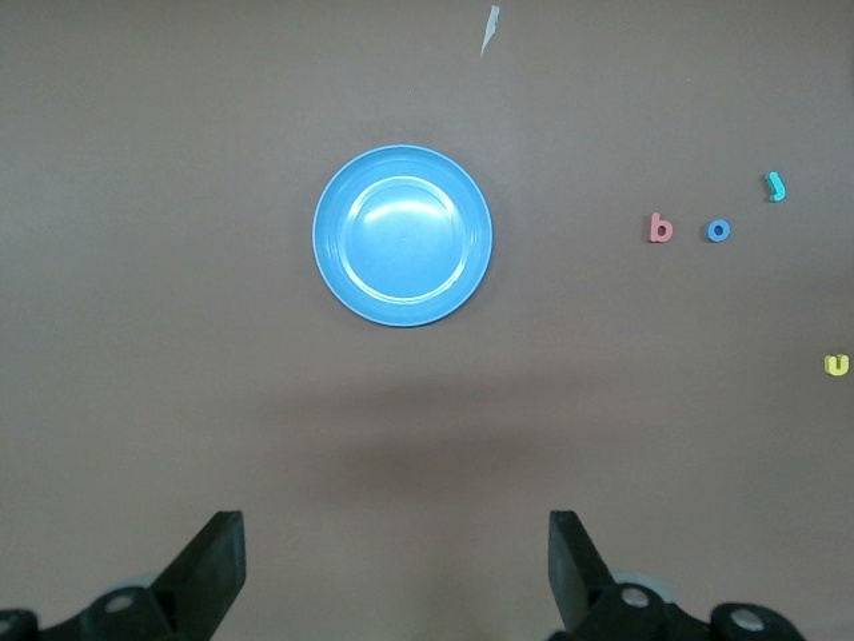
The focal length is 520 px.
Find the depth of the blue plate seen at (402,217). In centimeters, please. ~58.2 cm.
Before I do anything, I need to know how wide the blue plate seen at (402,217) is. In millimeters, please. ~196 mm.
